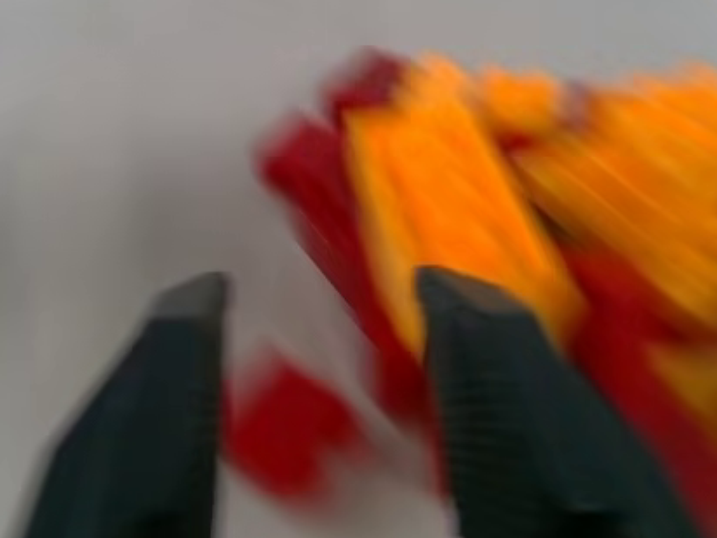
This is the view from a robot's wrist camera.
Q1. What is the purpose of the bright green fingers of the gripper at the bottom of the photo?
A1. The gripper's fingers are not bright green but dark, close to black, and they serve to grasp objects.

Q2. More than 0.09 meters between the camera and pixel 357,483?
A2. Yes

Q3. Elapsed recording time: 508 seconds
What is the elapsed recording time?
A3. 508 seconds

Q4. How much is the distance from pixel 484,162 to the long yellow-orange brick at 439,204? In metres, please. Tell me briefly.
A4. Estimated: 0.02 meters.

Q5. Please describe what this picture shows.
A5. The picture is a blurry close view of two dark gripper fingers over a pale grey surface, with a small red object between them and a pile of red and yellow-orange block-like objects to the right.

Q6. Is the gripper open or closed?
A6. The gripper is open, with a clear gap between its two dark fingers.

